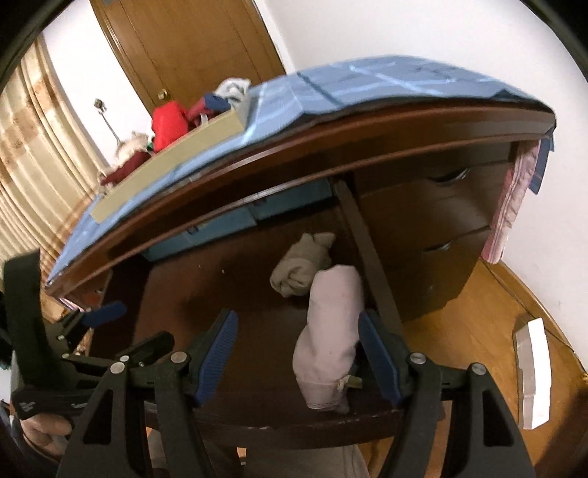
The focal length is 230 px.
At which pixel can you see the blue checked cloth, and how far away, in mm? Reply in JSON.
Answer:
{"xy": [368, 85], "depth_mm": 231}

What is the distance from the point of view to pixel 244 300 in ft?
0.940

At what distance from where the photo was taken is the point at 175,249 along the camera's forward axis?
1.282 feet

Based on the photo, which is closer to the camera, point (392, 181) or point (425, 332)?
point (392, 181)

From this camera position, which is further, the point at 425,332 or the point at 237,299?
the point at 425,332

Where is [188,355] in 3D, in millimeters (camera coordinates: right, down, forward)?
(-42, 40, 75)

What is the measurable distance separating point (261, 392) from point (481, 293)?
913mm

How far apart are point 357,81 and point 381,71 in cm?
8.7

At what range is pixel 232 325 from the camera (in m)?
0.108

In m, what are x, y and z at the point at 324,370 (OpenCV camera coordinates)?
(0.021, 0.086, 0.149)

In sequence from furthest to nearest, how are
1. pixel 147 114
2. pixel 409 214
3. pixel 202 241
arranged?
pixel 147 114 → pixel 202 241 → pixel 409 214

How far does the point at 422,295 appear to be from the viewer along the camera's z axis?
0.543m

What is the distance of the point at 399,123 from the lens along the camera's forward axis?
0.168 meters

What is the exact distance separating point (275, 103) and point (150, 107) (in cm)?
130.0

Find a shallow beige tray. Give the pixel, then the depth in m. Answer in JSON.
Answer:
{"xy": [168, 161], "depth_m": 0.243}

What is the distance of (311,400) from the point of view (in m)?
0.146

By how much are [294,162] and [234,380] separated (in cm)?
24.2

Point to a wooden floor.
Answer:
[496, 330]

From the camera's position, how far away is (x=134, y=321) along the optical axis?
0.327 metres

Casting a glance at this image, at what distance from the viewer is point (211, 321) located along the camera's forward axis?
11.11 inches
